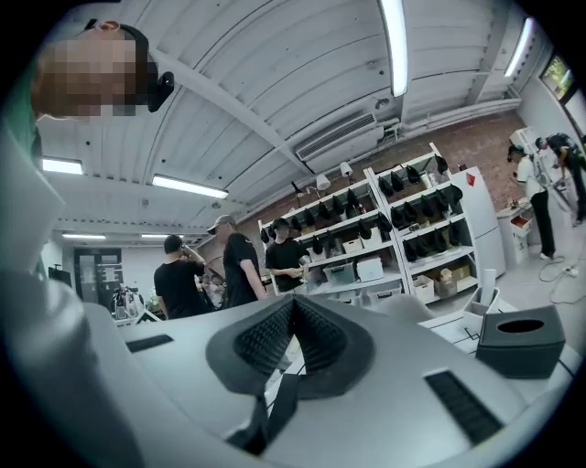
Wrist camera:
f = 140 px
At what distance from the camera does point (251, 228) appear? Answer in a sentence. I'd estimate 3.94 metres.
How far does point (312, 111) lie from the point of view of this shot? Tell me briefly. Approximately 1.64 metres.
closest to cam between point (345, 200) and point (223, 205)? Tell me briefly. point (345, 200)
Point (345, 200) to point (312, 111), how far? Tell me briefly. Looks like 1.44 metres.
